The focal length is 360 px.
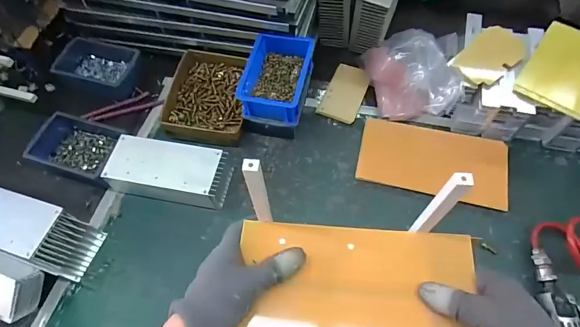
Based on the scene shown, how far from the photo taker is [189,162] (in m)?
0.55

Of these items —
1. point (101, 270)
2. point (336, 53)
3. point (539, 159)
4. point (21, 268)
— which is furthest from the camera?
point (336, 53)

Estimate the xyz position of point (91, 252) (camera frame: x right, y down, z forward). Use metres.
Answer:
(-0.300, 0.135, 0.542)

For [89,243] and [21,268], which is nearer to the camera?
[21,268]

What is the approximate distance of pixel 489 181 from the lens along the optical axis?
0.57 m

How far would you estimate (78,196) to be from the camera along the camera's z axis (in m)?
0.61

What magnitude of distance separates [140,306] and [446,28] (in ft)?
2.85

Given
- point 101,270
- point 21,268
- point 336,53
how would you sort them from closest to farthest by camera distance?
point 21,268, point 101,270, point 336,53

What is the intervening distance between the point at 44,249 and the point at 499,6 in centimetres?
98.4

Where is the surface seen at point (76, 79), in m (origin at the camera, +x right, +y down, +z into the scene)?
(-0.413, -0.161, 0.690)

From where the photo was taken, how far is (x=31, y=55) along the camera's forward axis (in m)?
0.70

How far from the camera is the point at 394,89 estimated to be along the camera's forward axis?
63.9 cm

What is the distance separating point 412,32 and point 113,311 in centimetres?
65.1

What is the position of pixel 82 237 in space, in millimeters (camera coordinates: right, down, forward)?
(-312, 112, 538)

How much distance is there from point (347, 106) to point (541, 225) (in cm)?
35.2

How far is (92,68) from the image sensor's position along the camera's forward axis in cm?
73.1

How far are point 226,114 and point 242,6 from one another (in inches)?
7.14

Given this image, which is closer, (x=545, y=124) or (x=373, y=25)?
(x=545, y=124)

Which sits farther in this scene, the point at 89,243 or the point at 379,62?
the point at 379,62

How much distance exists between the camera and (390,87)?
64.1 centimetres

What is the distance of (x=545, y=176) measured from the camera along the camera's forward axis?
1.912 feet

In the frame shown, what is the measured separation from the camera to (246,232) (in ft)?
1.19

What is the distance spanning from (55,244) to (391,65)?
23.70 inches
